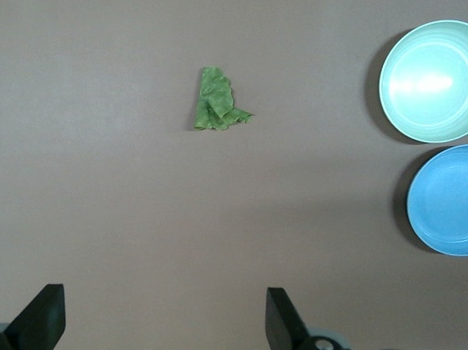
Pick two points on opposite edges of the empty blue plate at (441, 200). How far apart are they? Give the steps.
True size ~ 17.1 cm
Opposite edges: (437, 155), (437, 250)
Size in pixels = 250 - 155 = 95 px
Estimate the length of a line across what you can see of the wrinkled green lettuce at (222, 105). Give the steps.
True size ~ 9.3 cm
Opposite edges: (222, 129), (224, 75)
Size in pixels = sqrt((224 - 222)**2 + (129 - 75)**2) = 54 px
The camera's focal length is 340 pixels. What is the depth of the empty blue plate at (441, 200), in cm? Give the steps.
Depth = focal length * true size / size in pixels = 340 * 17.1 / 95 = 61.2 cm
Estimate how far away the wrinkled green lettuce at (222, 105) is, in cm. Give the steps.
Depth = focal length * true size / size in pixels = 340 * 9.3 / 54 = 58.6 cm
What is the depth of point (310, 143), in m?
0.606
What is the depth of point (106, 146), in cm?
61.6
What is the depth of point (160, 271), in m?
0.641
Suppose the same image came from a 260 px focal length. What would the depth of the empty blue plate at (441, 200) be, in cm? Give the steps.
Depth = focal length * true size / size in pixels = 260 * 17.1 / 95 = 46.8 cm
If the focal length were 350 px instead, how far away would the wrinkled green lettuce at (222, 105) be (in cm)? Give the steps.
Depth = focal length * true size / size in pixels = 350 * 9.3 / 54 = 60.3 cm
